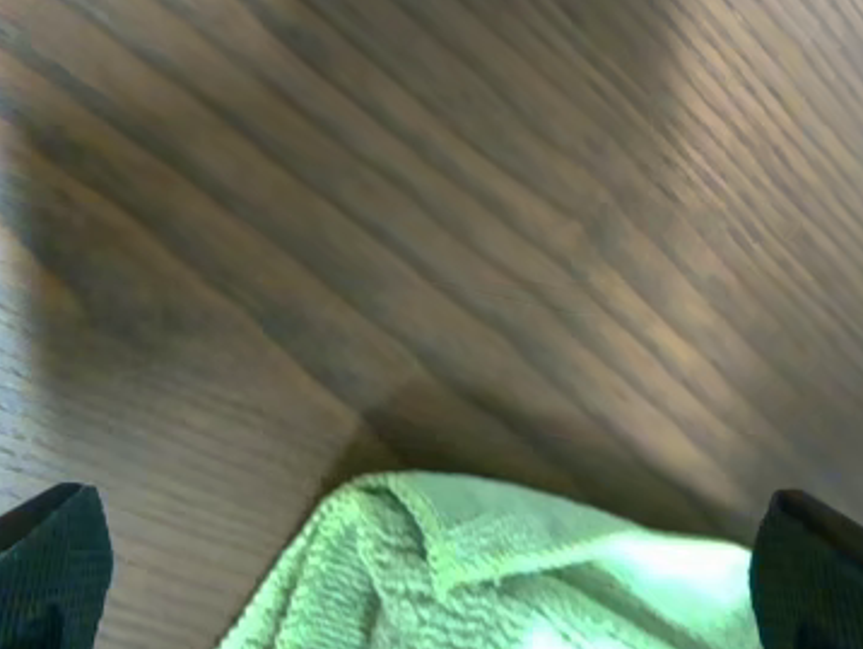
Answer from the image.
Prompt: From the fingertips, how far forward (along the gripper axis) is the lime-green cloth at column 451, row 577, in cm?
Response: About 5.2 centimetres

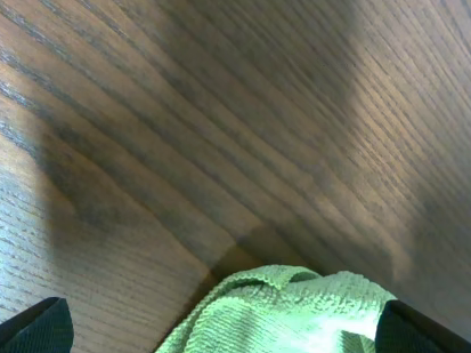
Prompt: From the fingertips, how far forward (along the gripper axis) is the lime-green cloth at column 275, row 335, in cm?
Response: About 5.8 centimetres

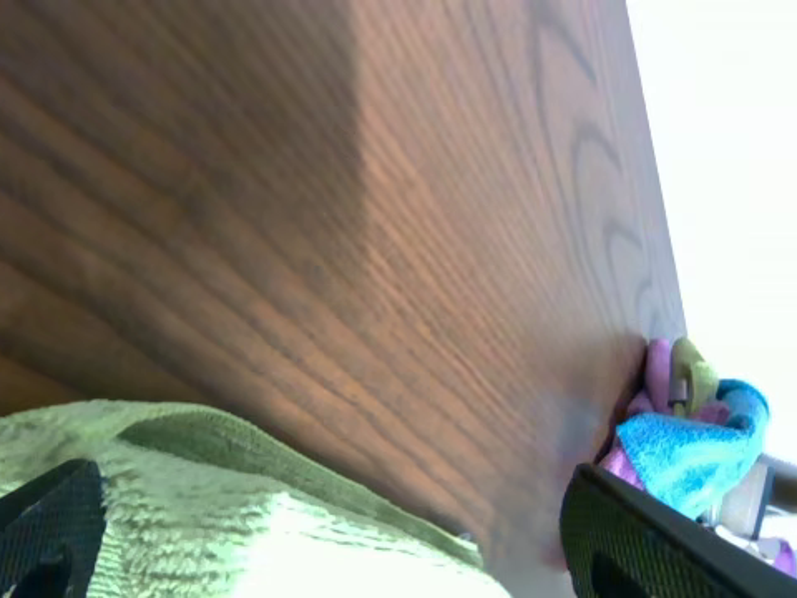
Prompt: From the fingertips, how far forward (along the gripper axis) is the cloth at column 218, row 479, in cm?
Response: About 2.8 centimetres

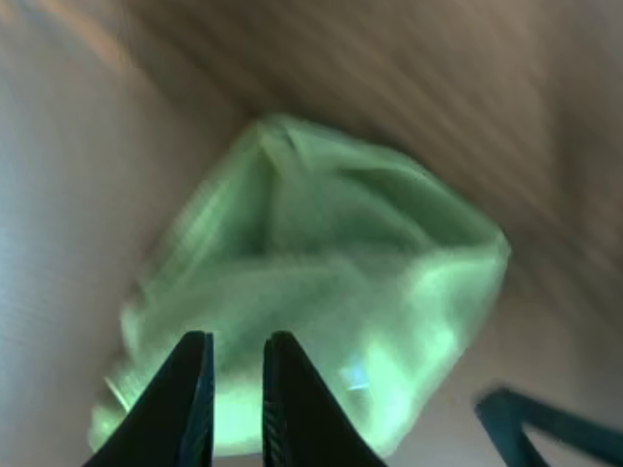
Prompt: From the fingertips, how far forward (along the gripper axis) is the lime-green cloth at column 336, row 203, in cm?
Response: About 15.0 centimetres

